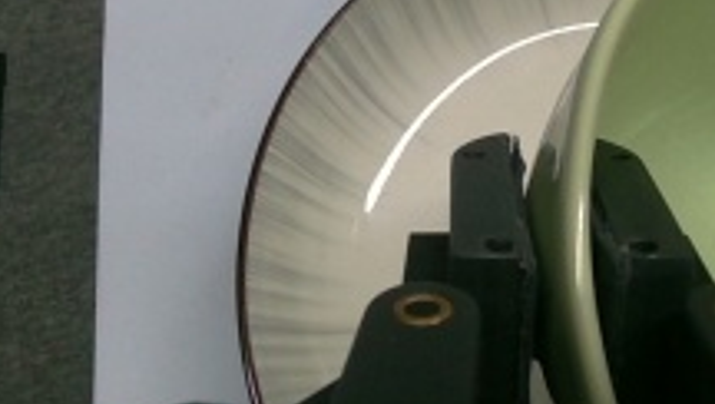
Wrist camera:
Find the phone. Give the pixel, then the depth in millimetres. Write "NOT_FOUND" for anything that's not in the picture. NOT_FOUND
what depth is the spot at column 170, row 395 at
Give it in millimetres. 161
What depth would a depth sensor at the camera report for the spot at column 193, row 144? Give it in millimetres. 183
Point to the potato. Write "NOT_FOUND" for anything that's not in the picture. NOT_FOUND
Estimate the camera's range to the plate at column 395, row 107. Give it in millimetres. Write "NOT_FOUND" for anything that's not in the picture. 173
